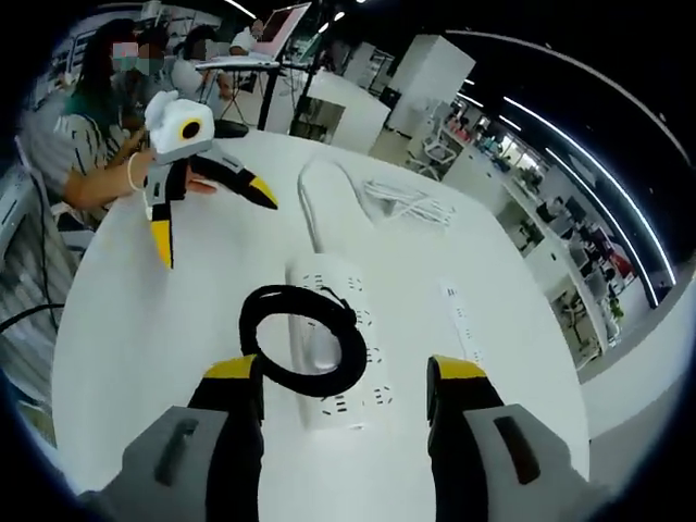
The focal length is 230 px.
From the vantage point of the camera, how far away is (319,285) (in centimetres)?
27.6

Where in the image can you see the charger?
[318, 346]

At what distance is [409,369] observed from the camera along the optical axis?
258mm

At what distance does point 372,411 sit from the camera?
0.603ft

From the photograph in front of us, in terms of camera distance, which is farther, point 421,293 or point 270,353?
point 421,293

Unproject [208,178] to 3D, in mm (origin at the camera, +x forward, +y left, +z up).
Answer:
(260, 189, 113)

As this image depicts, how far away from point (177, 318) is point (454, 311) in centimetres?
40.1

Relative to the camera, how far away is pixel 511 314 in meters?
0.424

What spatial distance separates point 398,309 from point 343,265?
0.327ft

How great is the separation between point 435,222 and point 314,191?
0.297 m

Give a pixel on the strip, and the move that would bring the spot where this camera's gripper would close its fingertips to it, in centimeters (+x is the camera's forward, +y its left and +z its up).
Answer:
[353,405], offset (5.3, 0.4, -7.6)

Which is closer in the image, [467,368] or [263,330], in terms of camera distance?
[467,368]

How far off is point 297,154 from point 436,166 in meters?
2.878

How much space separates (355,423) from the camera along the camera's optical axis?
17.1 cm

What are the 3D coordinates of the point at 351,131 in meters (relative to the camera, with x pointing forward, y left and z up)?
(1.854, -0.053, 1.182)

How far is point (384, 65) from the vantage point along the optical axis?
3.754 metres

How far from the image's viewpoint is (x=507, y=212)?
2247 millimetres

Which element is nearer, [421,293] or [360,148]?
[421,293]

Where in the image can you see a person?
(82,141)

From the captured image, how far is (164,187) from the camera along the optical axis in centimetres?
18.3
